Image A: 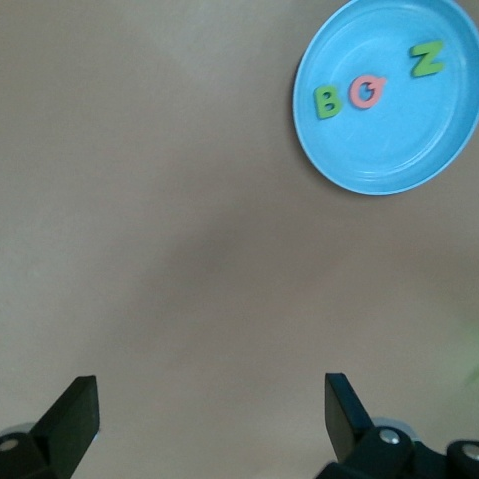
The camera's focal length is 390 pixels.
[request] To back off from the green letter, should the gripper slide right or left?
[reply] left
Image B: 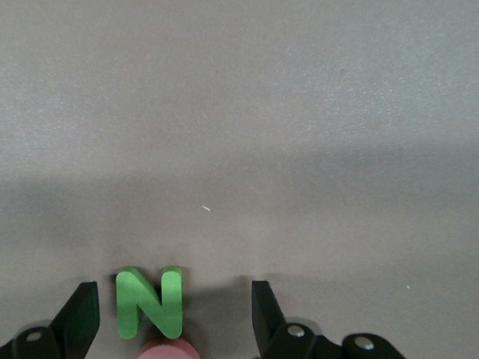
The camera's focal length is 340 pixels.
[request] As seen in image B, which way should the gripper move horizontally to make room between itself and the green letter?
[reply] right
